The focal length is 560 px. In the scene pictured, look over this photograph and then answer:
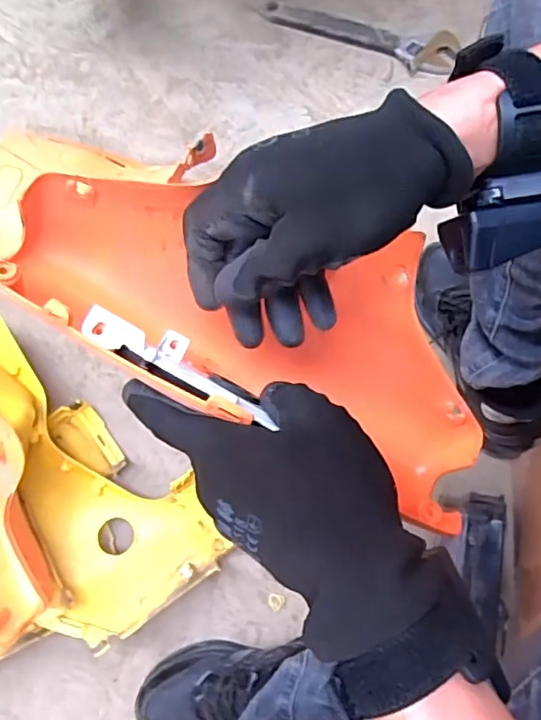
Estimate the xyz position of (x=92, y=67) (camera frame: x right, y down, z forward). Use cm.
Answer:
(-26.9, -44.3, 85.7)

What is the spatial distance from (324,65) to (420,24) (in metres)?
0.159

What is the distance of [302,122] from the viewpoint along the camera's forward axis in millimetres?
822

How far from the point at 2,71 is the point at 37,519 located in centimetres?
67.1

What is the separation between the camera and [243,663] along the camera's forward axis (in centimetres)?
57.9

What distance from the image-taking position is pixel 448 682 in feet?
0.665

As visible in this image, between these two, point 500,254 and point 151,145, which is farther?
point 151,145

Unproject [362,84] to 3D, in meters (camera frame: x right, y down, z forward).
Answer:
(0.135, -0.404, 0.819)

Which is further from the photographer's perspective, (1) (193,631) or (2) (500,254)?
(1) (193,631)

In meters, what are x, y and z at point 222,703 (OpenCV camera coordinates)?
(-0.047, 0.342, 0.566)

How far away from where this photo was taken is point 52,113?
837 mm

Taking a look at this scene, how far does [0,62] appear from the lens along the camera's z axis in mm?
866

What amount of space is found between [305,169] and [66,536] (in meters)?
0.541

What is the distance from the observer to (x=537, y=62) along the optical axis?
9.44 inches

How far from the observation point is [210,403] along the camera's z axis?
26.3 centimetres

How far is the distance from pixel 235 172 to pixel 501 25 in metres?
0.248

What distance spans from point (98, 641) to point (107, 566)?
7.5 cm

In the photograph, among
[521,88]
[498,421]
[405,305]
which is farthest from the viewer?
[498,421]

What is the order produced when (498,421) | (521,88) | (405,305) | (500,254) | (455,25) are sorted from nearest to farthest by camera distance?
1. (521,88)
2. (500,254)
3. (405,305)
4. (498,421)
5. (455,25)

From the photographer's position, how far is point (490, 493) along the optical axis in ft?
2.186

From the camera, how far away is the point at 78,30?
2.859 ft

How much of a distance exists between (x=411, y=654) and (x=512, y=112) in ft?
0.738

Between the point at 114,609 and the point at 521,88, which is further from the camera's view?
the point at 114,609
